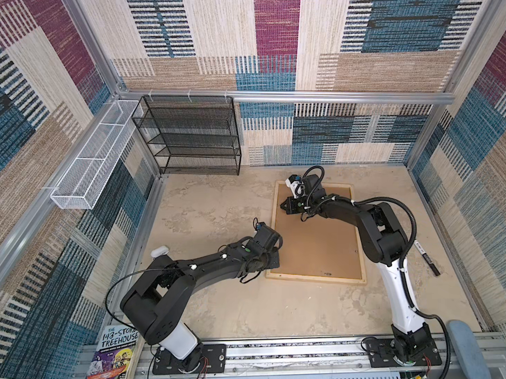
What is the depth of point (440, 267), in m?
0.922
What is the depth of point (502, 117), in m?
0.760
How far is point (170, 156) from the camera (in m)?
1.168
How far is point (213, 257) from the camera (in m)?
0.572
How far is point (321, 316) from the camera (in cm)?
82.6
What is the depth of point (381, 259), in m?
0.626
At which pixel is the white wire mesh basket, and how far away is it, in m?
(113, 133), 0.873 m
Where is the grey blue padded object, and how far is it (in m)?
(462, 338), 0.756 m
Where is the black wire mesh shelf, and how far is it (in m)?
(184, 135), 1.124 m
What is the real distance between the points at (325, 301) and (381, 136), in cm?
74.2
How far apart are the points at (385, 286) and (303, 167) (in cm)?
69.9
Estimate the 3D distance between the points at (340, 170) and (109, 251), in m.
0.978
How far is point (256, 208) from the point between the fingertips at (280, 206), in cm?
10.5
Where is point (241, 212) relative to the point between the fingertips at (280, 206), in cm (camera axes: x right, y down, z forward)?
-16.2, 2.6, 0.9
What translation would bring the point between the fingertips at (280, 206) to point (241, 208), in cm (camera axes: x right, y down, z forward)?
-16.5, 1.0, 2.3
